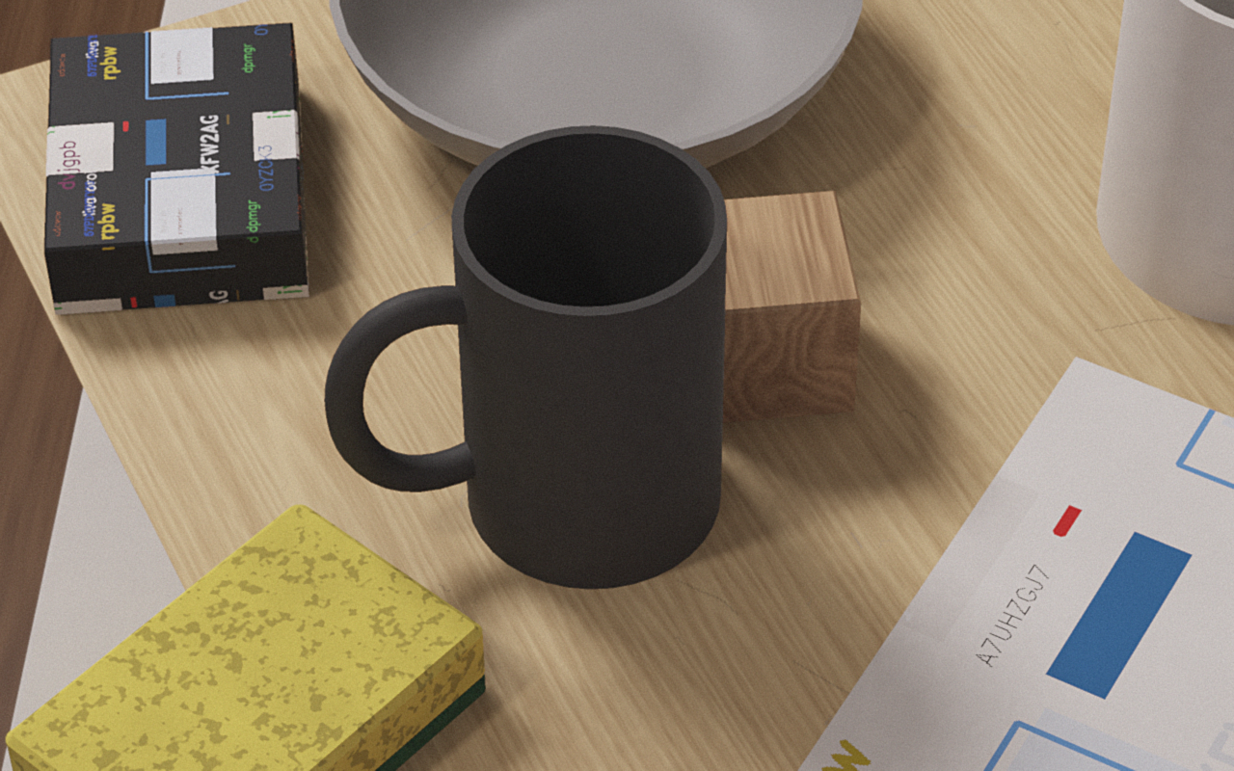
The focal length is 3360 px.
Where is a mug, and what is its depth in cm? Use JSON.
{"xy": [569, 385], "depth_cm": 82.6}
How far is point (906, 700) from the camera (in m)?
0.855
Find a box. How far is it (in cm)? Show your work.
Pixel: (174, 169)
Edges: (46, 177), (302, 159)
Size in the image = √((302 - 46)² + (177 - 159)²) = 257 px
Real size ≈ 7.3 cm
Depth = focal length · real size / size in the image = 3360 · 7.3 / 257 = 95.4 cm
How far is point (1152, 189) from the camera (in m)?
0.930
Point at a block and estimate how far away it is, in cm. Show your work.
Pixel: (789, 308)
Edges: (791, 417), (792, 195)
Size in the image = √((792 - 791)² + (417 - 195)²) = 222 px
Real size ≈ 6.1 cm
Depth = focal length · real size / size in the image = 3360 · 6.1 / 222 = 92.3 cm
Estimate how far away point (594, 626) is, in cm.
87.3
